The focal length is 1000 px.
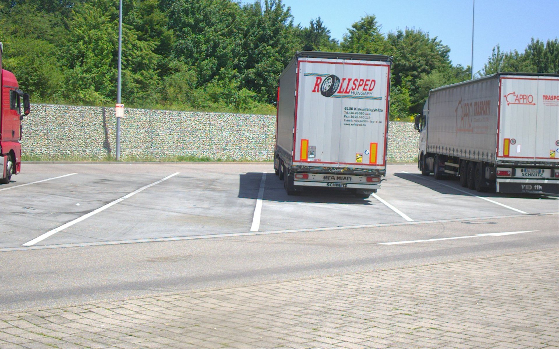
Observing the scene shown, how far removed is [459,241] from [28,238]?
23.8 ft

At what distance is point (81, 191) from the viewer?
27100mm

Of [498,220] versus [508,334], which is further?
[498,220]

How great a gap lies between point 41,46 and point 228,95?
11.9 metres

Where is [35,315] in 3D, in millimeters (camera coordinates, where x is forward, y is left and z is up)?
(7908, 1917, -1140)

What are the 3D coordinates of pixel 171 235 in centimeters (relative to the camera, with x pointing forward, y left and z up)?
(1794, 191, -115)

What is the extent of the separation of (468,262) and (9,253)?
6.58 m

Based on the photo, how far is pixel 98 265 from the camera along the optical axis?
12.8 metres

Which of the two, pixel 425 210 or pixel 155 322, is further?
pixel 425 210

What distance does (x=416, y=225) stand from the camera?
21.4m

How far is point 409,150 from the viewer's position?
64510 millimetres

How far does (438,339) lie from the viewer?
7.64m

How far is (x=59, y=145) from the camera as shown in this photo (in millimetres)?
46083

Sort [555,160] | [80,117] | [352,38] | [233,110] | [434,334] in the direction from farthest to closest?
[352,38] → [233,110] → [80,117] → [555,160] → [434,334]

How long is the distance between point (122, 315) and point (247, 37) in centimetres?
5125

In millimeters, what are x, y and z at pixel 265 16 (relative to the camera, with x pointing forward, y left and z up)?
(60363, 715, 9318)

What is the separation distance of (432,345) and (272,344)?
1185 millimetres

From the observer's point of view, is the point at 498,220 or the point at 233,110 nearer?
the point at 498,220

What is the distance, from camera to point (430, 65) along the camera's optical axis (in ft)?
232

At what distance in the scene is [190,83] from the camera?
55.0 m

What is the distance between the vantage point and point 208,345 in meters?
7.17

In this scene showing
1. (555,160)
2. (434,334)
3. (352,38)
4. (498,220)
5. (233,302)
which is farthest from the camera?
(352,38)

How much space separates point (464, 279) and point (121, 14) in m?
46.1
